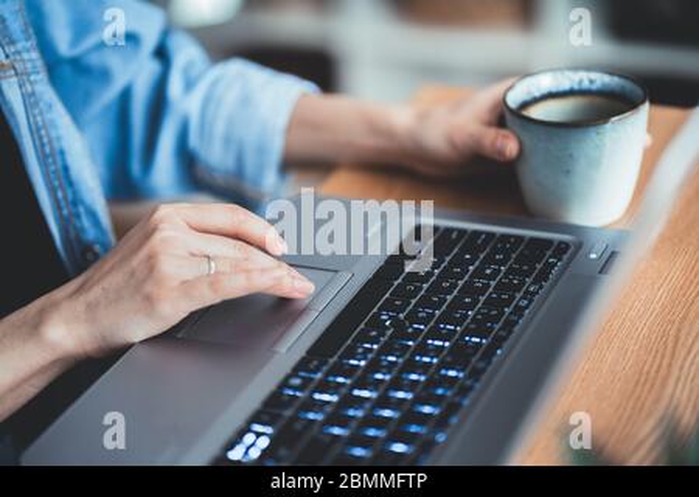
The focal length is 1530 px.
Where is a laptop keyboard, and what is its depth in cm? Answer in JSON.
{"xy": [401, 357], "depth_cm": 79.2}
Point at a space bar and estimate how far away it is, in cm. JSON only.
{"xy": [350, 319], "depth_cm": 83.2}
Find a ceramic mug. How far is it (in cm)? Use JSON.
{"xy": [578, 142], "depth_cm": 88.8}
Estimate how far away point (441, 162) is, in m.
1.007
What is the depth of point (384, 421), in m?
0.748
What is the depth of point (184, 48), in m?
1.122
